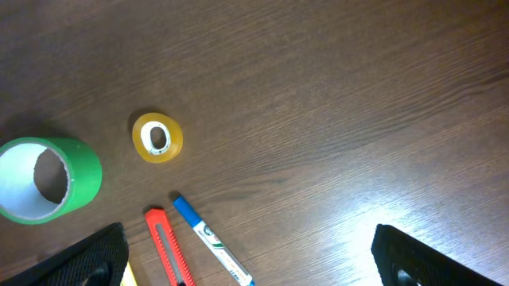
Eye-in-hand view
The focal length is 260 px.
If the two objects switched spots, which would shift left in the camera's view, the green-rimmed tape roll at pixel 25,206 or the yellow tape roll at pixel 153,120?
the yellow tape roll
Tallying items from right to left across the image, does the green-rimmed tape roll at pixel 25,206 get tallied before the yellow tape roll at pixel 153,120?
no
